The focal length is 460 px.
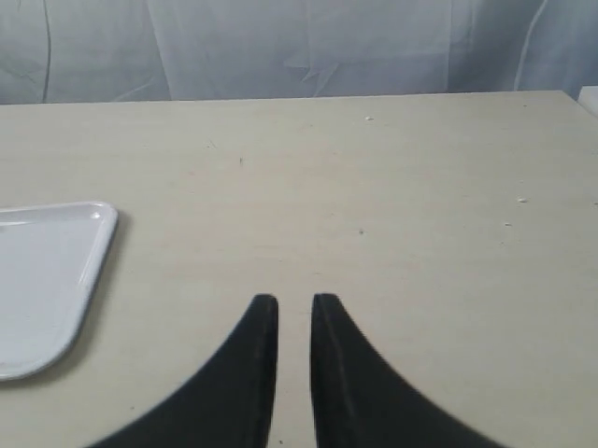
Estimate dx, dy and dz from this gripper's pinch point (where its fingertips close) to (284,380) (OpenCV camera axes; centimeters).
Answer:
(-0.8, 8.3, 18.0)

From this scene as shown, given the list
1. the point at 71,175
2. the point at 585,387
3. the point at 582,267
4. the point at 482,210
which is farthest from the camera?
the point at 71,175

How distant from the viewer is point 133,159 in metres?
0.551

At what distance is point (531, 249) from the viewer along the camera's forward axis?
1.286ft

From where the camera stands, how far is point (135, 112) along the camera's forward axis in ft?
2.179

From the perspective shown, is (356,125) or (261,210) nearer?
(261,210)

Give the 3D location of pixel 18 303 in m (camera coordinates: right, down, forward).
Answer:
(-0.218, 0.078, 0.363)

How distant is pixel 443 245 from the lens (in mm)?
400

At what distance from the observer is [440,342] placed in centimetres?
31.9

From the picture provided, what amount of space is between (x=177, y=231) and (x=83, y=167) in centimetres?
18.6

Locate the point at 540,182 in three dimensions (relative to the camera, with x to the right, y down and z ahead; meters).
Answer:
(0.247, -0.022, 0.473)

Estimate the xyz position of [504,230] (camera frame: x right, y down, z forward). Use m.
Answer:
(0.184, 0.023, 0.414)

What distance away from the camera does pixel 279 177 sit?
503 mm

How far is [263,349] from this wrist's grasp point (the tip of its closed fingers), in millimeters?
33

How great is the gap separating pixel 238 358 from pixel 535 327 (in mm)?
307

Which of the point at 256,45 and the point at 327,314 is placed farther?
the point at 256,45

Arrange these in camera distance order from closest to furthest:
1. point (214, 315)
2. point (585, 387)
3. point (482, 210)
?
point (585, 387) < point (214, 315) < point (482, 210)

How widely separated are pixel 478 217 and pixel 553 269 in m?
0.080

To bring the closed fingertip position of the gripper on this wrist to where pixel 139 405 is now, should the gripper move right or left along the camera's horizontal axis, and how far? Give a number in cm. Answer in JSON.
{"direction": "left", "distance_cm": 9.8}

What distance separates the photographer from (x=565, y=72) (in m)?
0.774

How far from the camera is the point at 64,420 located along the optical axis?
0.935ft

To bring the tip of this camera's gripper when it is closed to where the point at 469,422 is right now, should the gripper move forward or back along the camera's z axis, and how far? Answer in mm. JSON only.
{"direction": "forward", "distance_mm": 153}

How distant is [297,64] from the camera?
0.767 metres

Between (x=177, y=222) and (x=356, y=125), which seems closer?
(x=177, y=222)

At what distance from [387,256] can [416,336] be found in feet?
0.277

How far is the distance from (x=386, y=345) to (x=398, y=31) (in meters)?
0.560

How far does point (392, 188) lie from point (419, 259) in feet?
0.360
